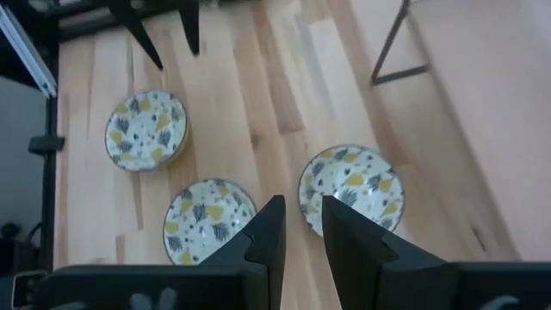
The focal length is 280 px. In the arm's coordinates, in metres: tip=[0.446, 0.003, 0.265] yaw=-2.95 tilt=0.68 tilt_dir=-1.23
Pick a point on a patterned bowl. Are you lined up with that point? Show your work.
Patterned bowl: pixel (349, 173)
Going straight down, the gripper lands at: (308, 234)
Gap right in the image ≈ 0.055 m
Gap up in the image ≈ 0.077 m
Image right, in the arm's axes = (cos(yaw), sin(yaw)) = (cos(-2.95), sin(-2.95)) = (-0.982, -0.190)
Image up, in the arm's axes = (-sin(yaw), cos(yaw)) = (0.190, -0.982)
Move = gap right * image right + gap up * image up = 0.055 * (-0.982, -0.190) + 0.077 * (0.190, -0.982) = (-0.039, -0.086) m
New position = tip + move = (0.446, 0.003) + (-0.039, -0.086) = (0.407, -0.083) m
Length of the move = sqrt((-0.039)^2 + (-0.086)^2) = 0.094 m
Lined up (within 0.02 m)? 0.094 >= 0.02, so no
